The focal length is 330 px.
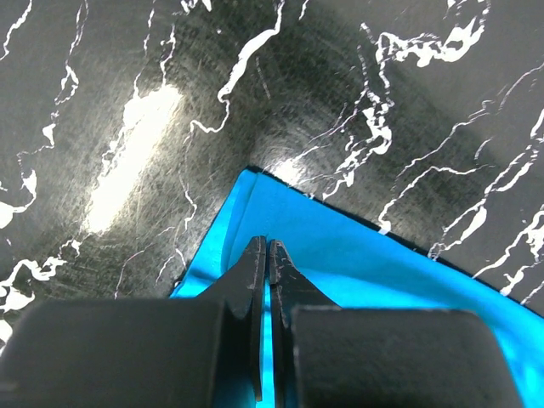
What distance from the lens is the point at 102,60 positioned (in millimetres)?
179

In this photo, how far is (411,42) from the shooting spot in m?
0.194

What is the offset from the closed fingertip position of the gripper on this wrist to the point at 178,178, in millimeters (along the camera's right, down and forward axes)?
(-57, -37, 57)

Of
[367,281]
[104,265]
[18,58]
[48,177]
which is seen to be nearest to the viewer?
[18,58]

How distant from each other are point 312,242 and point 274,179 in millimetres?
51

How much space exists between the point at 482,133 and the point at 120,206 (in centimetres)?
24.1

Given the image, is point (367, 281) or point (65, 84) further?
point (367, 281)

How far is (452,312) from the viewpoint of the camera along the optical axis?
34mm

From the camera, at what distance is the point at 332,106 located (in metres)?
0.202

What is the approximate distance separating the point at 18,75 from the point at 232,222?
0.143 m

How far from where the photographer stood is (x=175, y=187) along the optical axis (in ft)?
0.680

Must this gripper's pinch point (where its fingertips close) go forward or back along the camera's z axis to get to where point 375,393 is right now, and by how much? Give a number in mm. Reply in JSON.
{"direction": "back", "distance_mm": 110}

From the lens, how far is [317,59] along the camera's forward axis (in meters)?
0.192

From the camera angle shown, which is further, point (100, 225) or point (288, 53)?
point (100, 225)

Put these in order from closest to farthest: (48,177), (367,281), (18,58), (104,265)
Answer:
(18,58)
(48,177)
(104,265)
(367,281)

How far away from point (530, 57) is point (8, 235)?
34.6cm

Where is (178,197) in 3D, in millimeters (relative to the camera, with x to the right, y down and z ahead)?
(-60, -6, 210)

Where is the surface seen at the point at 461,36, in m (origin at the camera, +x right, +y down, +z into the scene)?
(0.113, -0.103, 0.197)

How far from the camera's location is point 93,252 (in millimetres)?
216

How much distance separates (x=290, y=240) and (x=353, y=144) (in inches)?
2.92

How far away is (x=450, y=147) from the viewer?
219 millimetres

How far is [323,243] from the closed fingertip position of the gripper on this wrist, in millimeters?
86

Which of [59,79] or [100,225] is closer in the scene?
[59,79]

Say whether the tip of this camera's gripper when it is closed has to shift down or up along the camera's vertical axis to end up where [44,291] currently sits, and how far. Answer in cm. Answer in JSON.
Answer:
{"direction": "down", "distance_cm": 3.7}

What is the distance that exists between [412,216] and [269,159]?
11.0 centimetres

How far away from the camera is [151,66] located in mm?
183

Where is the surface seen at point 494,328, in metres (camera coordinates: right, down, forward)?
(0.022, 0.012, 0.033)
